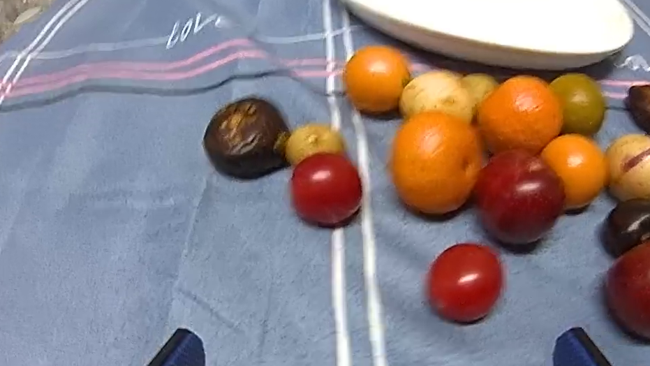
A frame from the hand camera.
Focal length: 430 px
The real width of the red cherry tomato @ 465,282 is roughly three centimetres.
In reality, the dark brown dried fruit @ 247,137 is four centimetres wide.
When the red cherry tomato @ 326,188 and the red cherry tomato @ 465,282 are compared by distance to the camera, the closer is the red cherry tomato @ 465,282.
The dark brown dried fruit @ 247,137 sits twenty centimetres from the camera.
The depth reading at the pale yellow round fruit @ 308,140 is nineteen centimetres.
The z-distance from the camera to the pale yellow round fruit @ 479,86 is twenty-three centimetres.
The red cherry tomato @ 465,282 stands two centimetres high.
